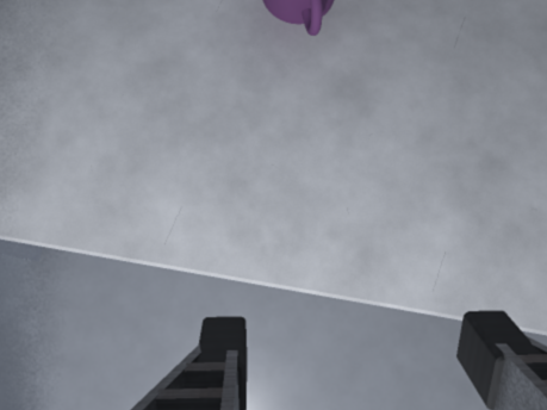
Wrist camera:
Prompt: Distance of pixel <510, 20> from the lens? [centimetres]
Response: 46.8 centimeters

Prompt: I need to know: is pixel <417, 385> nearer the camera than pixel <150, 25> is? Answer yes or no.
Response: no

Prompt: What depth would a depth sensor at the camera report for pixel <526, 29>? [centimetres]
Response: 46.6 centimeters

